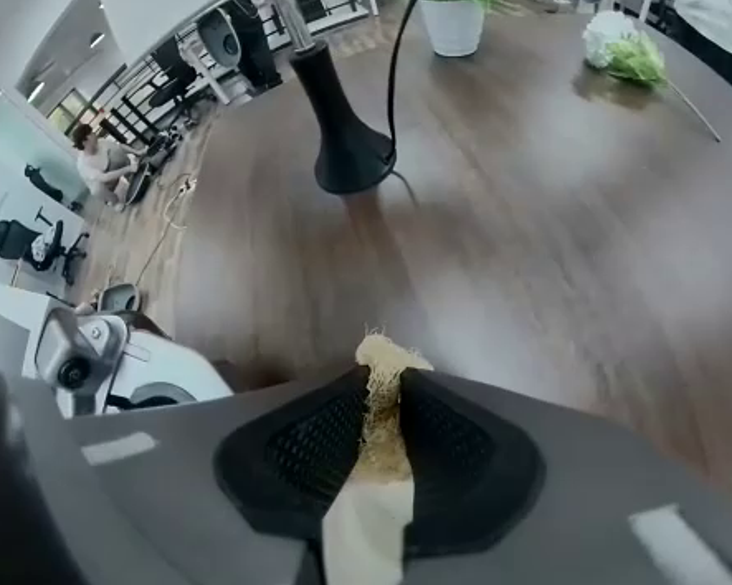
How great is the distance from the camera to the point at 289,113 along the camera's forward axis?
1.100 ft

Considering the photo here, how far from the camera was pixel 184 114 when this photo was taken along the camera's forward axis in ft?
7.221

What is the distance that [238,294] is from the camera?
0.824 ft

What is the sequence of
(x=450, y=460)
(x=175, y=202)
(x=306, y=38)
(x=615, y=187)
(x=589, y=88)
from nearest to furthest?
1. (x=450, y=460)
2. (x=306, y=38)
3. (x=615, y=187)
4. (x=589, y=88)
5. (x=175, y=202)

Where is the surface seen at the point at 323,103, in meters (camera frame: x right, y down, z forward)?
(-0.042, -0.165, 0.182)

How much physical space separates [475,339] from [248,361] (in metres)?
0.197

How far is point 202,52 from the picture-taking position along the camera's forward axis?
161.9cm

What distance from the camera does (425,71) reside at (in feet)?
0.929

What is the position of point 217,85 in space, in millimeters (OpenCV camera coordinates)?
(-1590, -2015, 1825)

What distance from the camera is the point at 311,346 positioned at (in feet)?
0.700

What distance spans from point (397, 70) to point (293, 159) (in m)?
0.232

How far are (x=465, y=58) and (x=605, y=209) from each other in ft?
1.068

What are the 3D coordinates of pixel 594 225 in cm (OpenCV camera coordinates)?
(20.3, -5.2, 16.6)

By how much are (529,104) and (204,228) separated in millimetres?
458

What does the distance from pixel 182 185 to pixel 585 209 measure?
242.3 cm

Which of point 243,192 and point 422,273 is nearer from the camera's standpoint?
point 422,273

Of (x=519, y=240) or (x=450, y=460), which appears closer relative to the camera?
(x=450, y=460)

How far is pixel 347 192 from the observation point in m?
0.248

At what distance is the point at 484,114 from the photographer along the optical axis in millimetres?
231

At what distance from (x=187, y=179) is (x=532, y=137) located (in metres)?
2.367

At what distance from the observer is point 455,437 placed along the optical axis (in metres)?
0.074

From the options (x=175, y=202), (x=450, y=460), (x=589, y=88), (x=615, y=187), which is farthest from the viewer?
(x=175, y=202)

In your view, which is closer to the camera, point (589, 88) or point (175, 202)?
point (589, 88)
